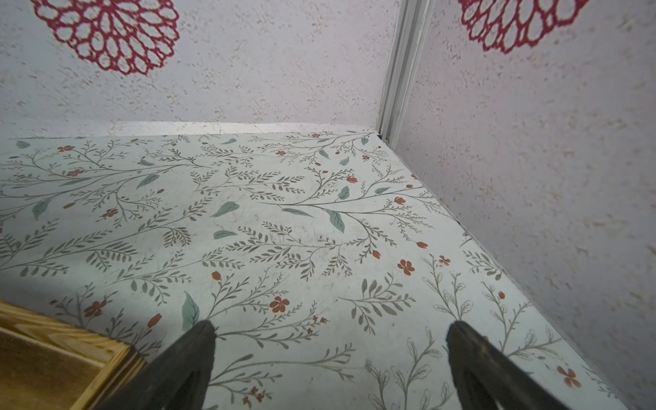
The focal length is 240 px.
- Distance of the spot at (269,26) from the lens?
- Approximately 15.4 in.
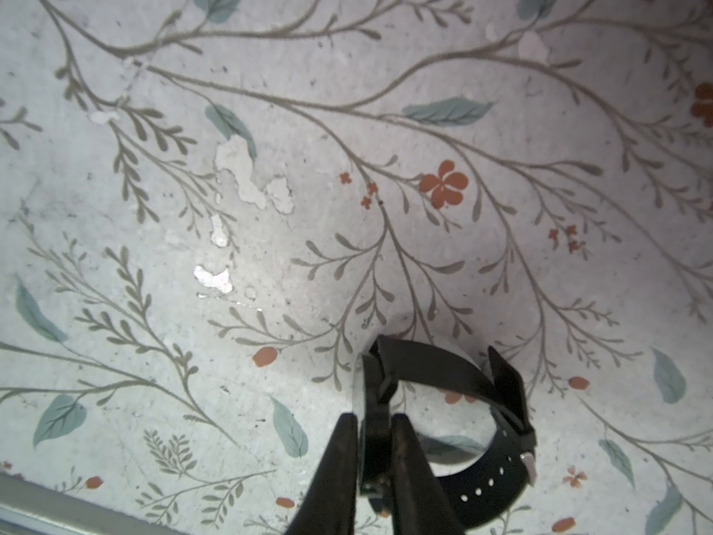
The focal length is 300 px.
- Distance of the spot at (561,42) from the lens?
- Approximately 3.4 in.
